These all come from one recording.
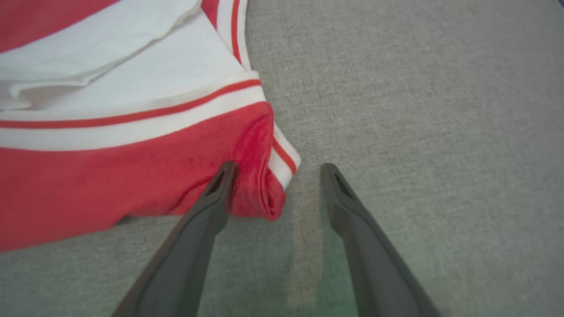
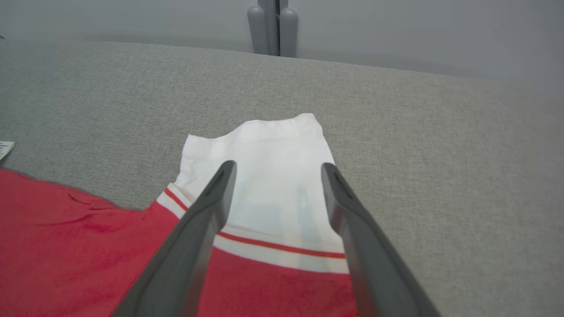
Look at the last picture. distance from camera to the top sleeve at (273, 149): 18.8 centimetres
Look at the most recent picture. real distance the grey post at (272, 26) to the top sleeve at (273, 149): 42.0 centimetres
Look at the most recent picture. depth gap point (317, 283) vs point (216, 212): 6.7 centimetres
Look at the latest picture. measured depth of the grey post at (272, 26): 49.2 centimetres
